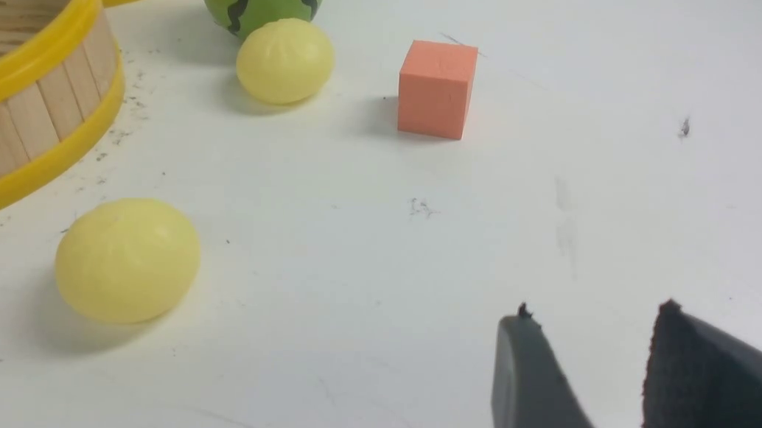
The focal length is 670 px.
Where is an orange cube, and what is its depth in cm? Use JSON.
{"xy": [438, 72], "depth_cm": 32.3}
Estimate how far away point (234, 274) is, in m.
0.285
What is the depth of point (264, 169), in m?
0.333
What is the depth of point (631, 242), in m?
0.288
